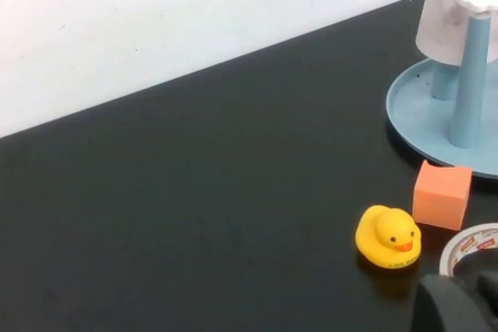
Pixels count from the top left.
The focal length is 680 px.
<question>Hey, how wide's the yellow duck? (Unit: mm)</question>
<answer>47 millimetres</answer>
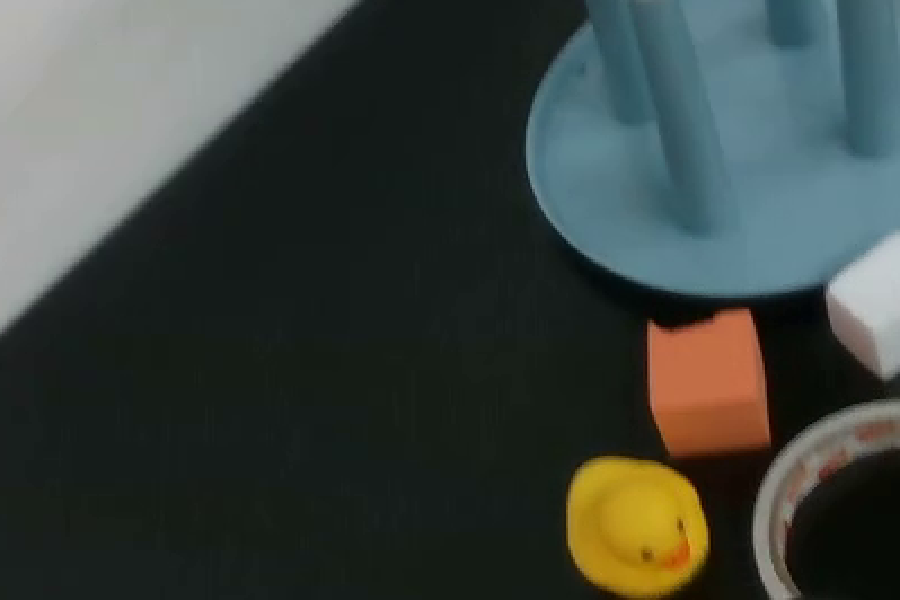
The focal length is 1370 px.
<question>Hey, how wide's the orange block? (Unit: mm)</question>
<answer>39 millimetres</answer>
